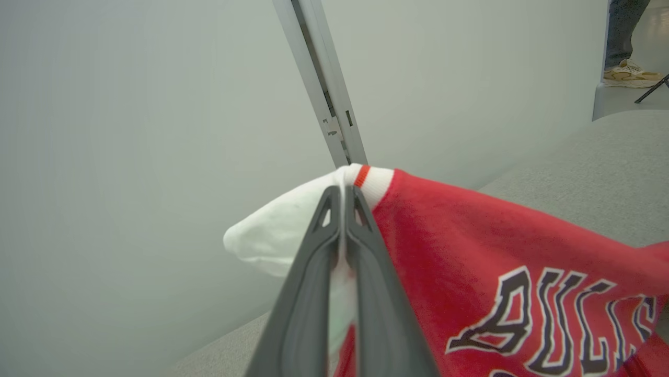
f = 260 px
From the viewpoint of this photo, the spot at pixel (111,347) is 0.527 m away.
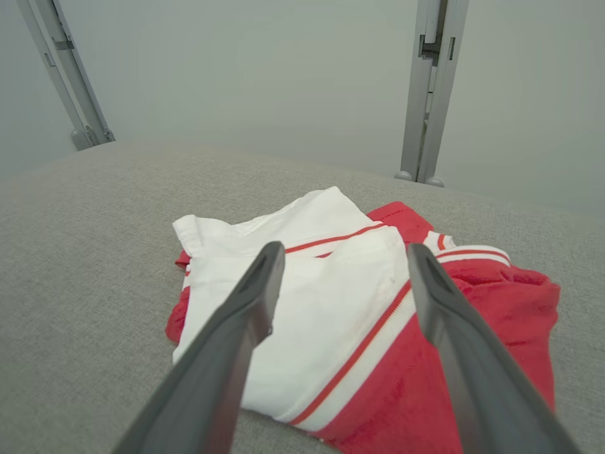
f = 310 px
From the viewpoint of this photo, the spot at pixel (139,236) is 0.305 m away.
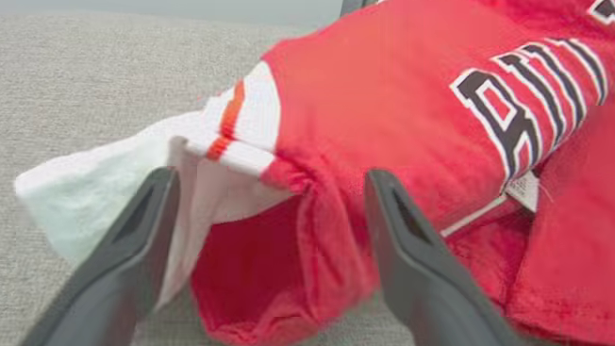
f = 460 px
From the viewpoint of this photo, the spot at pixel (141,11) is 0.659 m away.
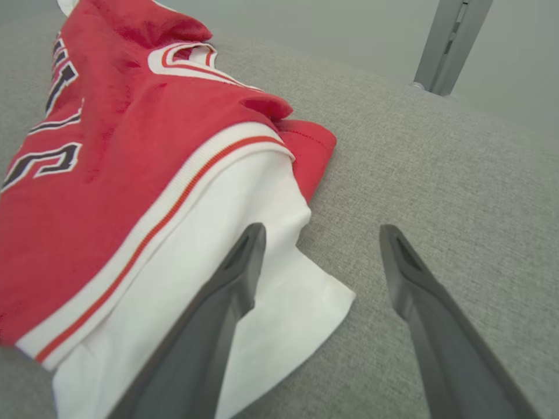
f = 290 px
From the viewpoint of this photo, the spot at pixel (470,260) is 0.143 m away.
